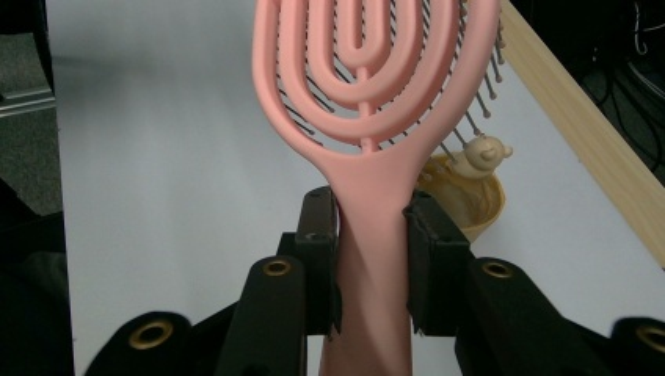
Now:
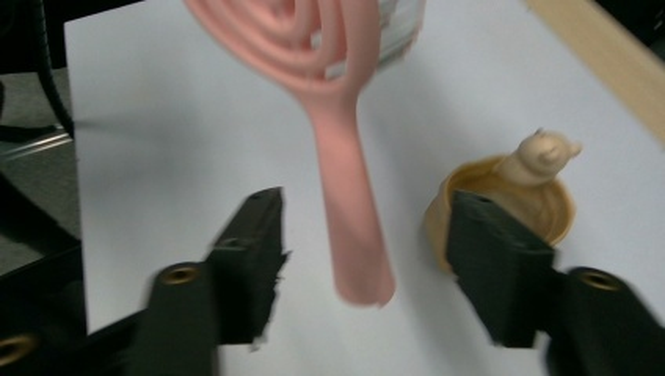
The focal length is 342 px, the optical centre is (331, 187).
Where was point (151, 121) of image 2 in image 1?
[136, 99]
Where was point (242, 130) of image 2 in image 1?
[226, 115]
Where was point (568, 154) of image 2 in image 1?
[503, 154]
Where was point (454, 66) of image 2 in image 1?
hidden
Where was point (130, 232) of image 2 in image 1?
[114, 202]
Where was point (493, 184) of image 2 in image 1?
[445, 176]
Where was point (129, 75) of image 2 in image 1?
[114, 52]
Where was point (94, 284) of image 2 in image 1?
[77, 248]
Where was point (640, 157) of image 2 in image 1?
[561, 165]
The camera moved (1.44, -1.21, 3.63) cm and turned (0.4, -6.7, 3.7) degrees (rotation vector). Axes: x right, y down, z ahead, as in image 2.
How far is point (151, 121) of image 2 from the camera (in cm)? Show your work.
In image 1: (136, 99)
Lens distortion: small
Without the rotation = (136, 99) rotated by (-0.4, 6.7, -3.7) degrees = (181, 117)
Parallax in x = 181 − 151 = 30 px
Pixels from centre = 181 − 331 = -150 px
Depth = (focal length × move right − pixels from centre × move ahead) / parallax = (342 × 1.44 − (-150) × 3.63) / 30 = (492.48 − (-544.5)) / 30 = 1036.98 / 30 = 34.6 cm
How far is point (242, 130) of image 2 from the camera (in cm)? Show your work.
In image 1: (226, 115)
Lens distortion: small
Without the rotation = (226, 115) rotated by (-0.4, 6.7, -3.7) degrees = (264, 125)
Parallax in x = 264 − 242 = 22 px
Pixels from centre = 264 − 331 = -67 px
Depth = (focal length × move right − pixels from centre × move ahead) / parallax = (342 × 1.44 − (-67) × 3.63) / 22 = (492.48 − (-243.21)) / 22 = 735.69 / 22 = 33.4 cm
